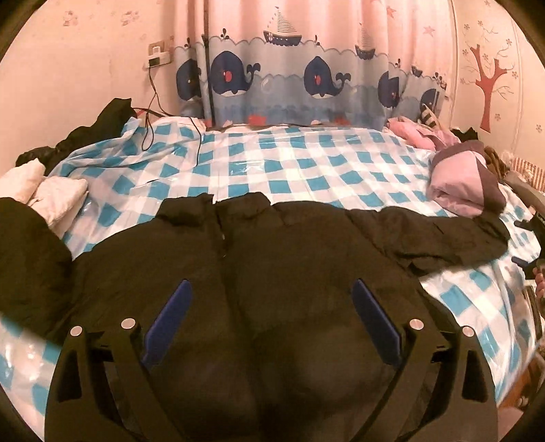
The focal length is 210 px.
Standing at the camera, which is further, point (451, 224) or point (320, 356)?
point (451, 224)

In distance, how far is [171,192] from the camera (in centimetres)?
52.6

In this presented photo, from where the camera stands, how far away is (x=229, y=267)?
1.003 ft

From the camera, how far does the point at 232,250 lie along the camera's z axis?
342 mm

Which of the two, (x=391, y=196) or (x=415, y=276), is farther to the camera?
(x=391, y=196)

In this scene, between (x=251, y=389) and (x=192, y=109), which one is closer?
(x=251, y=389)

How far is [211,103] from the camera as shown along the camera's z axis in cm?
84.7

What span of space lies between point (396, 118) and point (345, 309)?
1.22m

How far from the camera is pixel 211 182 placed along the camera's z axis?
1.912ft

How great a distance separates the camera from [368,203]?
1.666 ft

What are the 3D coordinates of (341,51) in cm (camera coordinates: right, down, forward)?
(34.3, -84.5, 75.8)

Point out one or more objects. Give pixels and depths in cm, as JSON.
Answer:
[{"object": "whale curtain", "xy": [289, 78], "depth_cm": 83.8}, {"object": "black jacket", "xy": [272, 272], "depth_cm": 29.1}, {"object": "checked bed cover", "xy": [306, 163], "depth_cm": 65.5}]

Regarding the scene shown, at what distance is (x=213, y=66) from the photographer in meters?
0.72

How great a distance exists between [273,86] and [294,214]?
2.455 feet

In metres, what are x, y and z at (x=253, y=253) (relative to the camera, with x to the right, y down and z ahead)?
(-0.030, 0.051, 0.328)

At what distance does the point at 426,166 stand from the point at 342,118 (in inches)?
20.37

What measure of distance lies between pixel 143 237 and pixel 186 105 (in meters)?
0.82

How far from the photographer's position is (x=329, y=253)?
321 millimetres
